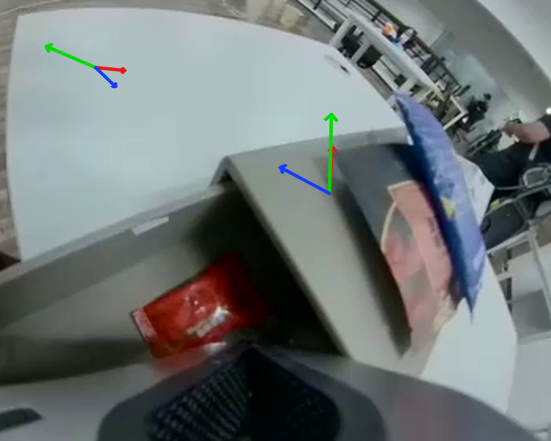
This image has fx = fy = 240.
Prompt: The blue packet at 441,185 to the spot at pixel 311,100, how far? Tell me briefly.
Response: About 23.4 centimeters apart.

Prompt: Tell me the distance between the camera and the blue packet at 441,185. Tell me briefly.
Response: I'd estimate 10.1 centimeters.

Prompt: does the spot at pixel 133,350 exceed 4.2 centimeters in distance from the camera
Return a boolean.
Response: True

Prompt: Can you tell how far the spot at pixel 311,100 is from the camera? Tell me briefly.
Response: 28.8 centimeters.

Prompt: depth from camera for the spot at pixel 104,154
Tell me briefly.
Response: About 12.3 centimeters from the camera.

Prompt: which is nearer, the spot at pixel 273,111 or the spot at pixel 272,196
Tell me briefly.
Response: The spot at pixel 272,196 is the nearer one.

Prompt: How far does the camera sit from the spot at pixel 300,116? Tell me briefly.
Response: It's roughly 25.5 centimeters from the lens.

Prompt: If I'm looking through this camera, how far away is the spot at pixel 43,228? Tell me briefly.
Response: Its depth is about 8.8 centimeters.

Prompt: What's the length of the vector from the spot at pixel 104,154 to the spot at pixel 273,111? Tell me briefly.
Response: ~16.7 centimeters

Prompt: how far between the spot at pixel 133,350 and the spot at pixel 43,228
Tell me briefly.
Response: They're about 7.7 centimeters apart.

